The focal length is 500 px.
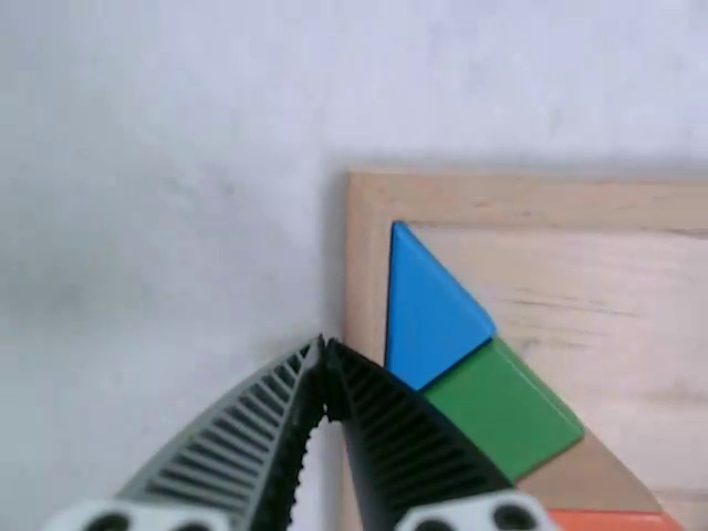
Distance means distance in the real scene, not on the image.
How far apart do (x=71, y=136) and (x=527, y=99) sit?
0.306ft

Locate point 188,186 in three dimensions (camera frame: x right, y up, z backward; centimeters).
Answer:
(-3.6, 1.7, -10.7)

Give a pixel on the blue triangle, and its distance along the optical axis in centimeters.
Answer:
(428,313), 10.9 centimeters

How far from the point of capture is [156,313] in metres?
0.119

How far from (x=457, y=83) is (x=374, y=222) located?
0.032 m

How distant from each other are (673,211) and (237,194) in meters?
0.090

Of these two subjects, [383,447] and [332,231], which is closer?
[383,447]

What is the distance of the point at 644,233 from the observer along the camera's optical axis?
11.0cm

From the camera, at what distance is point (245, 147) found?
10.4cm

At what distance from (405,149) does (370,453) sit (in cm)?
6.0

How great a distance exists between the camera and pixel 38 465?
13.7cm

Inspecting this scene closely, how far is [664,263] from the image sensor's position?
11.2 centimetres

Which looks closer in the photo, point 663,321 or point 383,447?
point 383,447

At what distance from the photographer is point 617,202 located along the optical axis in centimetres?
10.3

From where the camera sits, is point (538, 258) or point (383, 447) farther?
point (538, 258)

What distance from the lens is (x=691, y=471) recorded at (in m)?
0.135

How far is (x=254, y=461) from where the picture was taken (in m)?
0.085

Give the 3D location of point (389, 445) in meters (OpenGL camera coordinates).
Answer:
(0.006, -0.032, -0.089)
